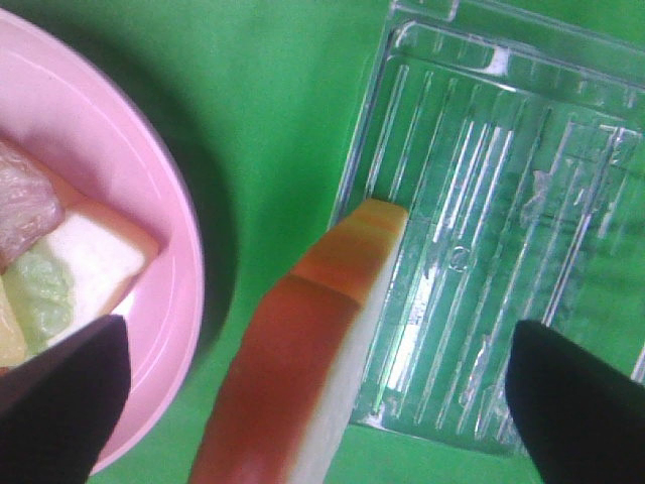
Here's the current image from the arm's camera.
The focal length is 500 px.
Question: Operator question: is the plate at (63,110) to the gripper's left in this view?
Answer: yes

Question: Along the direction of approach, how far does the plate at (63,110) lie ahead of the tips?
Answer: about 4 inches

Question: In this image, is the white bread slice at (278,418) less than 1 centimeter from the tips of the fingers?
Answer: no

